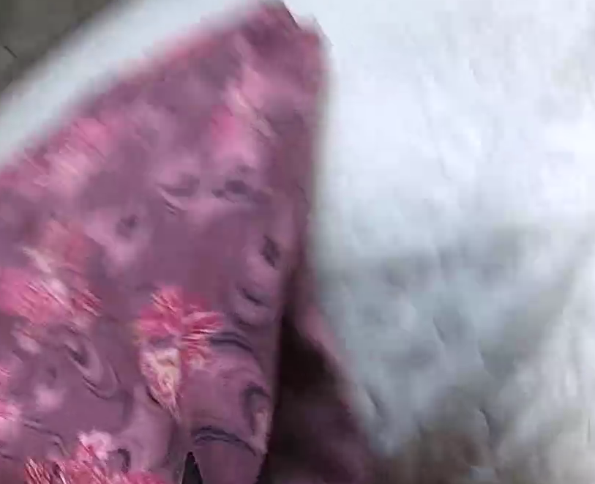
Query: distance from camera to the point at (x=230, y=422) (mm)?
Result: 97 millimeters.
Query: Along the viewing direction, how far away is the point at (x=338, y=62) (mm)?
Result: 207 millimeters.
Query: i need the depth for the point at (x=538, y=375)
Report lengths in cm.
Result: 12 centimeters.
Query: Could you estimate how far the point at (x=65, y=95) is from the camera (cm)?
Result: 34 centimeters.
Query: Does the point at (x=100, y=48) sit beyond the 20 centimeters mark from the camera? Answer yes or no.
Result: Yes.
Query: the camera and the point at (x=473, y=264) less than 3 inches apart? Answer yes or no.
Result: No.
